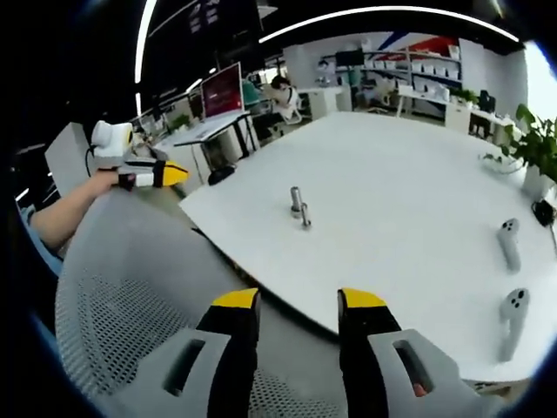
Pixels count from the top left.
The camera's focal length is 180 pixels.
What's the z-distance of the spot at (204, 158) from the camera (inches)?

82.5

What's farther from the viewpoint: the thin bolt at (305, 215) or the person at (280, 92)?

person

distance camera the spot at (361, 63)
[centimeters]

277.4

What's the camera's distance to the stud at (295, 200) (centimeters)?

38.1

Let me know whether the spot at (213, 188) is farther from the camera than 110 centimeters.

no

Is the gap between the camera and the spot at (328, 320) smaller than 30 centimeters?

yes

